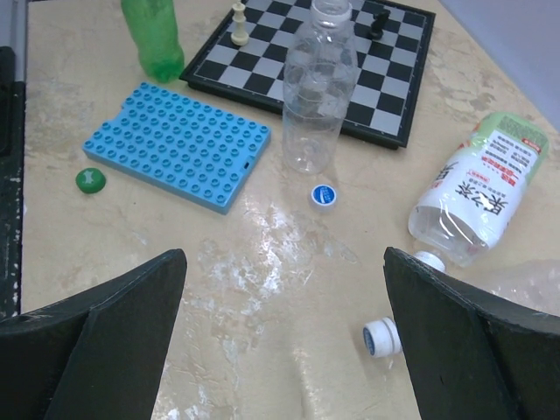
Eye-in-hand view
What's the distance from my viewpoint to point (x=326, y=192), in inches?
about 15.6 inches
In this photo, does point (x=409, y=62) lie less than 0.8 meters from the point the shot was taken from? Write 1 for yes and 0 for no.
1
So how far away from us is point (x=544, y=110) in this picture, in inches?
about 20.0 inches
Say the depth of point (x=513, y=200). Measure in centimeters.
about 33.8 centimeters
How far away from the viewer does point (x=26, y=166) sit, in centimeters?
about 40.2 centimeters
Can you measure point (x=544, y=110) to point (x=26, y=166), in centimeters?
about 70.9 centimeters
